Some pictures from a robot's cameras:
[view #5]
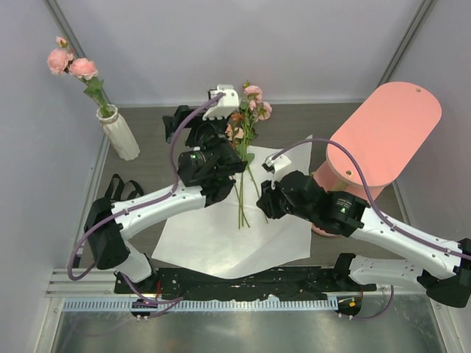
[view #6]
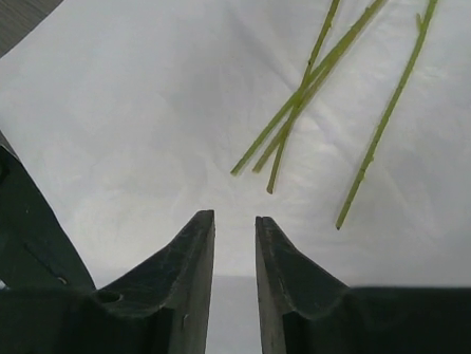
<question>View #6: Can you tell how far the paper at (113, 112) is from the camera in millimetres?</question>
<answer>398 millimetres</answer>
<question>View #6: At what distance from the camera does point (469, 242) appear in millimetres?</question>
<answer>320 millimetres</answer>
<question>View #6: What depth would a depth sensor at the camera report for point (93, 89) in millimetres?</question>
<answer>404 millimetres</answer>
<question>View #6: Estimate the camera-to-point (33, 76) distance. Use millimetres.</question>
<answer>421 millimetres</answer>
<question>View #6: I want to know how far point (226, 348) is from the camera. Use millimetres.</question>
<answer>361 millimetres</answer>
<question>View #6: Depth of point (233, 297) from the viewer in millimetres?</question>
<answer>360 millimetres</answer>
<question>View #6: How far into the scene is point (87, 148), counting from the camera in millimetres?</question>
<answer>402 millimetres</answer>
